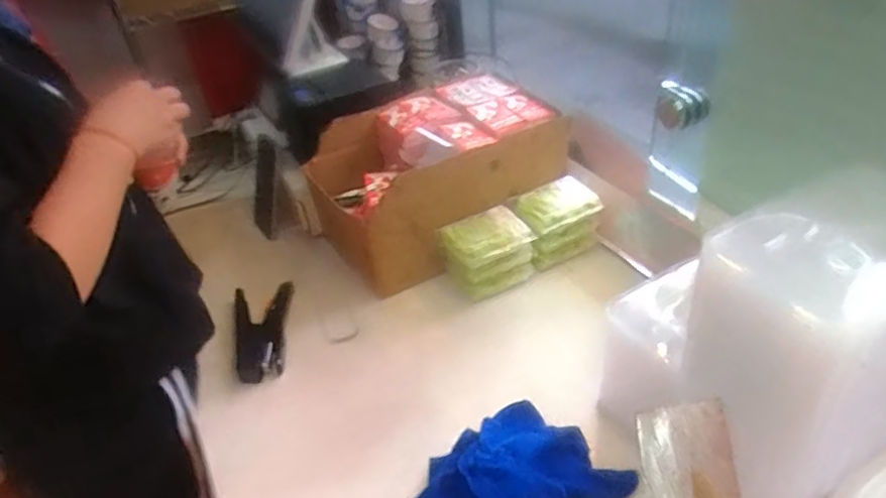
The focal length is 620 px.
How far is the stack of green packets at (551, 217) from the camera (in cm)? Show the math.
Edges: (532, 231), (602, 201)
True span ≈ 10.9 cm
Span in the image = √((602 − 532)² + (231 − 201)²) = 76 px
Depth = focal length × true span / span in the image = 620 × 10.9 / 76 = 88.9 cm
